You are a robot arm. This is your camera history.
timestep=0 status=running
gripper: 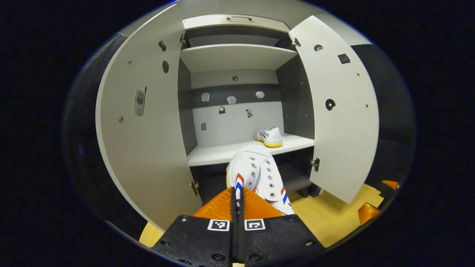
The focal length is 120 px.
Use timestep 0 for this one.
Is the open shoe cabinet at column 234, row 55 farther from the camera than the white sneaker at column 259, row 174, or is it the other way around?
The open shoe cabinet.
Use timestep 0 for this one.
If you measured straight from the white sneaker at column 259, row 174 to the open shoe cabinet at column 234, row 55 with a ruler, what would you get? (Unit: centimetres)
54.3 centimeters.
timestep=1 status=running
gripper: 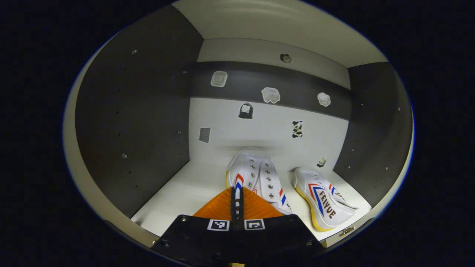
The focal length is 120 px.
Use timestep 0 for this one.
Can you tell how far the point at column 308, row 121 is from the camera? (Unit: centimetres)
44.1 centimeters.
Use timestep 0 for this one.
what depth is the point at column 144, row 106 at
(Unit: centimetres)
14.2 centimeters.
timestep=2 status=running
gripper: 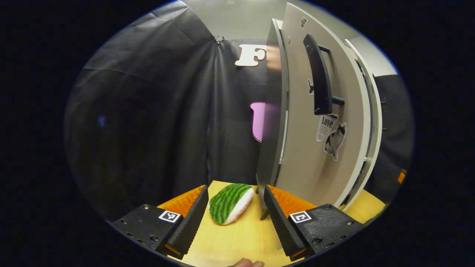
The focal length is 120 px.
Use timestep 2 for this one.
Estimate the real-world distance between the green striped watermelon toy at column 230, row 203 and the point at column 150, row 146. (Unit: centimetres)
41.0 centimeters.
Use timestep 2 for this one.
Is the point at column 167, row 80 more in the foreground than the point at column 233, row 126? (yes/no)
Yes.
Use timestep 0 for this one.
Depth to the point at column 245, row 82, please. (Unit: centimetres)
62.7 centimeters.
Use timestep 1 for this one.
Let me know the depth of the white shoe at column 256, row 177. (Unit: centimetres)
17.7 centimeters.
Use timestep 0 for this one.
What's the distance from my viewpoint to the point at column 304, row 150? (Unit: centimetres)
48.5 centimeters.
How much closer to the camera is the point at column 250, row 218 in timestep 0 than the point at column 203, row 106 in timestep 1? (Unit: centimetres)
24.1 centimeters.
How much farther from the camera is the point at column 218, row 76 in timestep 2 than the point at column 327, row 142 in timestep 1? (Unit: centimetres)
51.2 centimeters.
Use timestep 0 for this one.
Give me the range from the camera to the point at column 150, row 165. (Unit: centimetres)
14.4 centimeters.
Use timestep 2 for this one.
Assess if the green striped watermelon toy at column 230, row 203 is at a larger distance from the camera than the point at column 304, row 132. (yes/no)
Yes.
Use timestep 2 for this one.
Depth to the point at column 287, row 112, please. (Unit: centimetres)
31.9 centimeters.
